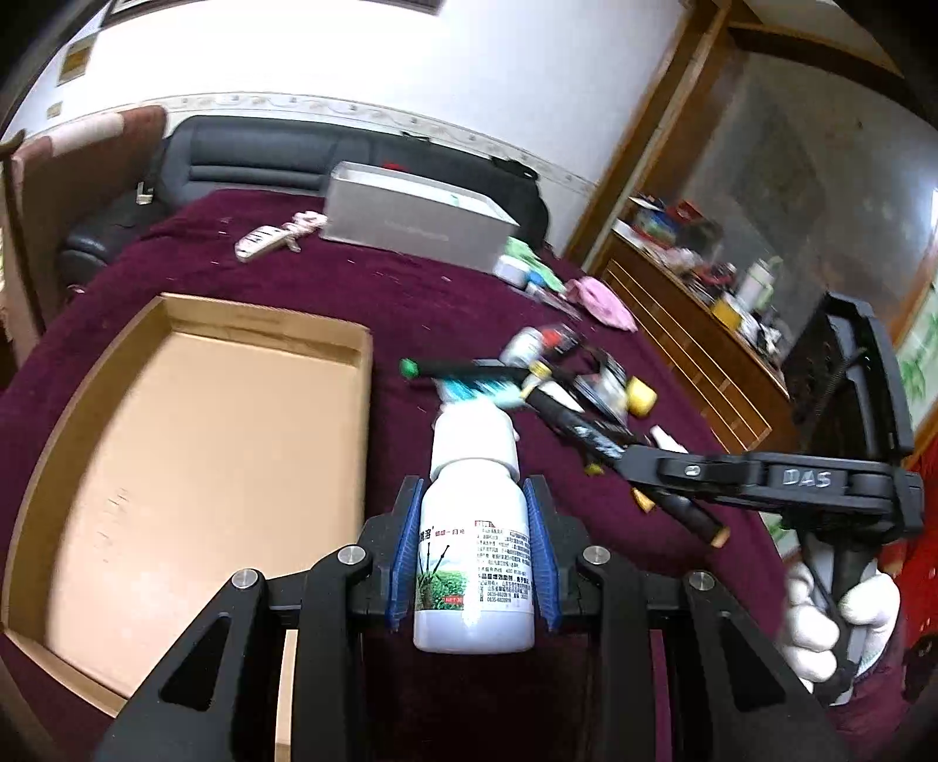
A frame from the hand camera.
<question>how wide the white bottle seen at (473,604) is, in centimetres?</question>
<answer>3.2 cm</answer>
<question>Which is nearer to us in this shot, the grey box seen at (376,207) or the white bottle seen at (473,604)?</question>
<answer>The white bottle</answer>
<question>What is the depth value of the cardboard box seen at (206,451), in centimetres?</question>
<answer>19.0 cm</answer>
